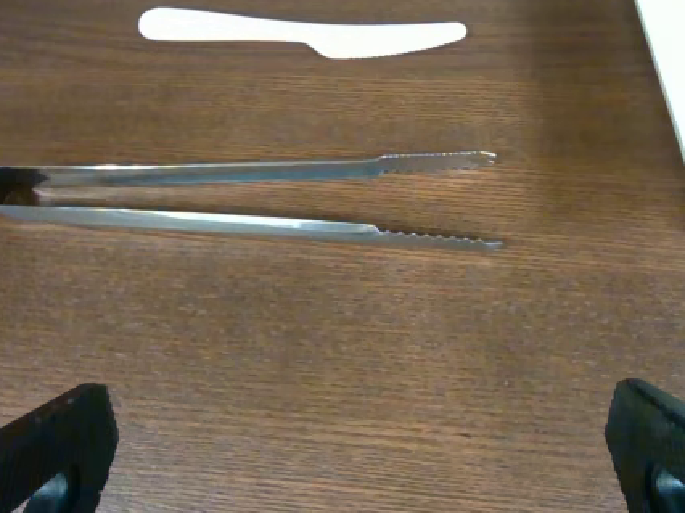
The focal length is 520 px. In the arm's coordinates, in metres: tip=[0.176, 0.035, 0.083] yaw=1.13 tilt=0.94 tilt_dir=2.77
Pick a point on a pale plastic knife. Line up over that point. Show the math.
Pale plastic knife: pixel (343, 41)
Spot straight below the gripper: (388, 449)
Offset right in the image ≈ -0.020 m
Offset up in the image ≈ 0.192 m
Image right, in the arm's axes = (cos(yaw), sin(yaw)) = (cos(1.13), sin(1.13)) = (0.427, 0.904)
Image up, in the arm's axes = (-sin(yaw), cos(yaw)) = (-0.904, 0.427)
Move = offset right × image right + offset up × image up = -0.020 × (0.427, 0.904) + 0.192 × (-0.904, 0.427) = (-0.182, 0.064) m
New position = tip + move = (0.176, 0.035) + (-0.182, 0.064) = (-0.006, 0.099) m
Length of the move = √((-0.182)² + 0.064²) = 0.193 m
Lined up before moving (within 0.02 m)? 0.193 ≥ 0.02, so no
